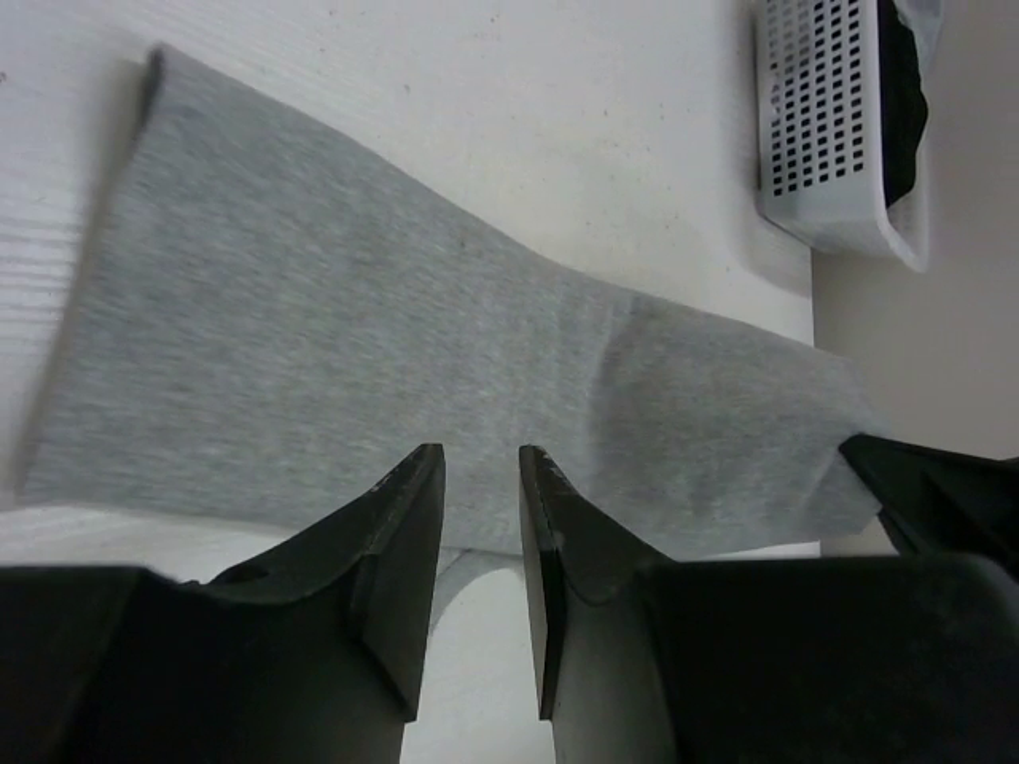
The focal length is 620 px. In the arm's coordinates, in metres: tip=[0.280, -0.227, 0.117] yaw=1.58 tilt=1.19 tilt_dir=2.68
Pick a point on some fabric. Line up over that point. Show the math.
Fabric: pixel (295, 317)
Where the gripper would land: (266, 457)
Error right in the picture ≈ 0.008 m
Error up in the picture ≈ 0.051 m
Picture right, in the arm's axes = (cos(yaw), sin(yaw)) = (cos(1.58), sin(1.58)) = (-0.009, 1.000)
Picture up, in the arm's axes = (-sin(yaw), cos(yaw)) = (-1.000, -0.009)
Move = error right × picture right + error up × picture up = 0.008 × (-0.009, 1.000) + 0.051 × (-1.000, -0.009) = (-0.051, 0.008) m
New position = tip + move = (0.280, -0.227) + (-0.051, 0.008) = (0.229, -0.219) m
Distance to move = √((-0.051)² + 0.008²) = 0.052 m
Lined up before the move (within 0.02 m)? 0.052 ≥ 0.02, so no
